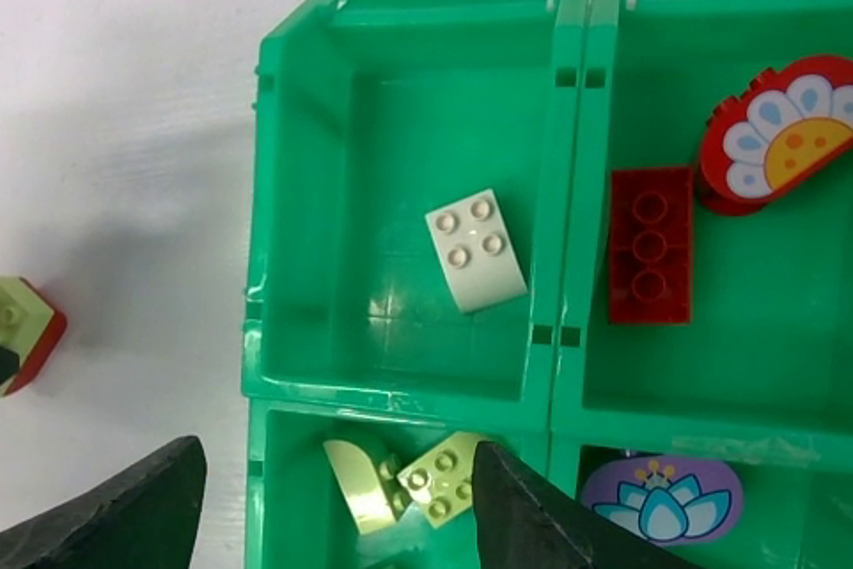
To reach the green tray at x=254, y=328, the red brick at x=45, y=346 would have to move horizontally in the image, toward the right.
The horizontal direction the cream curved-top brick at x=474, y=249 must move in the image to reach the green tray at x=254, y=328 is left.
Toward the red brick at x=45, y=346, the cream curved-top brick at x=474, y=249 must move in the image in this vertical direction: down.
